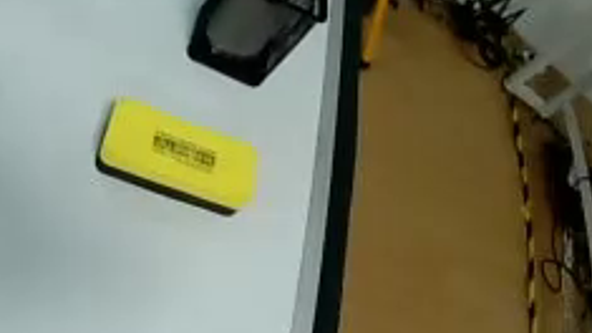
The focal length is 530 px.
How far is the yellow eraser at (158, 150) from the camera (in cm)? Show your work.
Real size ~ 10.8 cm
Edges: (106, 131), (252, 186)
Size in pixels = sqrt((252 - 106)**2 + (186 - 131)**2) = 156 px
Depth = focal length * real size / size in pixels = 530 * 10.8 / 156 = 36.7 cm
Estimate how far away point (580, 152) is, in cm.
210.0
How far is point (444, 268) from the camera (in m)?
1.579
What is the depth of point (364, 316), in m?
1.359
